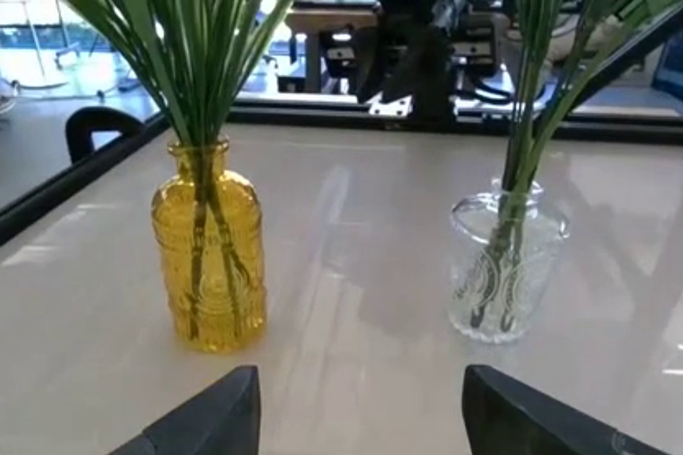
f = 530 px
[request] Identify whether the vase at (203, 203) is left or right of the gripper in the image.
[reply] left
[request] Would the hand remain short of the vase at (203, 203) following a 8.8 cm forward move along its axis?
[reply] yes
